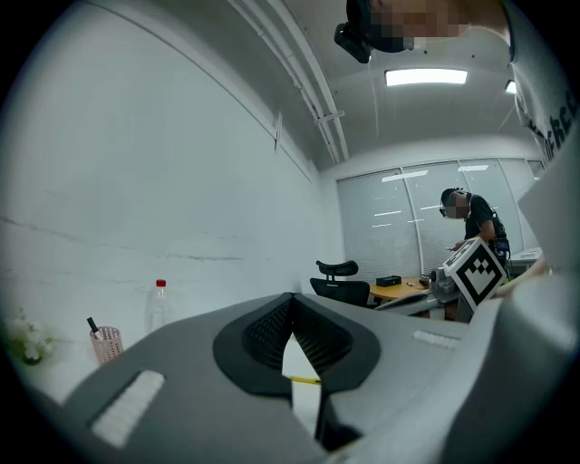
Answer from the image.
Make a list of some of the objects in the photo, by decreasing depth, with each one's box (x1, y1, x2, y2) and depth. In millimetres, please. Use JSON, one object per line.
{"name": "black box", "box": [376, 276, 401, 287], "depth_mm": 1115}
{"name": "black office chair", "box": [310, 261, 370, 307], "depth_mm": 892}
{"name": "wooden desk", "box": [370, 278, 428, 301], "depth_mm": 890}

